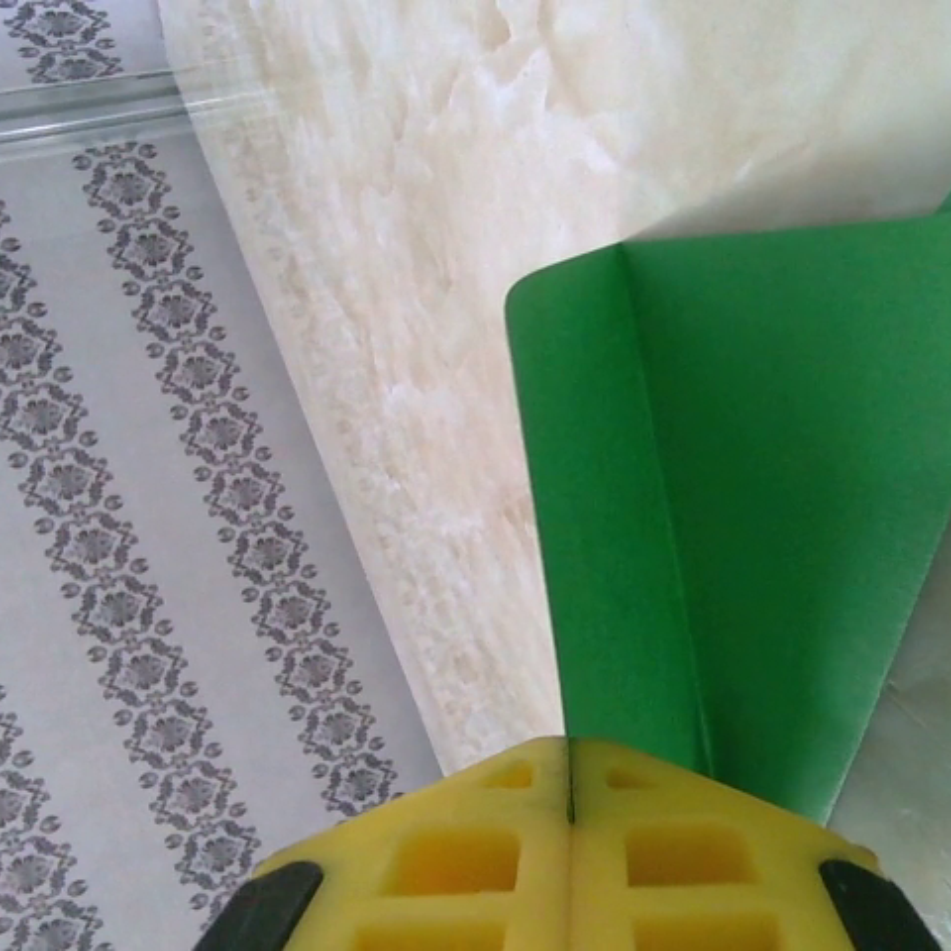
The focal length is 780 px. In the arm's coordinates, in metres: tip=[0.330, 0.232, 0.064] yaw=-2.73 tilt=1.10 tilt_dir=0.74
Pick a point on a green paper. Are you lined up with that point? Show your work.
Green paper: pixel (755, 411)
Where the gripper would land, going straight down: (871, 617)
Error right in the image ≈ -0.027 m
Error up in the image ≈ 0.020 m
Image right, in the arm's axes = (cos(yaw), sin(yaw)) = (cos(-2.73), sin(-2.73)) = (-0.916, -0.400)
Image up, in the arm's axes = (-sin(yaw), cos(yaw)) = (0.400, -0.916)
Move = error right · image right + error up · image up = -0.027 · (-0.916, -0.400) + 0.020 · (0.400, -0.916) = (0.033, -0.008) m
Target = tip + move = (0.330, 0.232) + (0.033, -0.008) = (0.363, 0.224) m
Distance to move = √(0.033² + (-0.008)²) = 0.034 m
Lined up (within 0.02 m)? 0.034 ≥ 0.02, so no
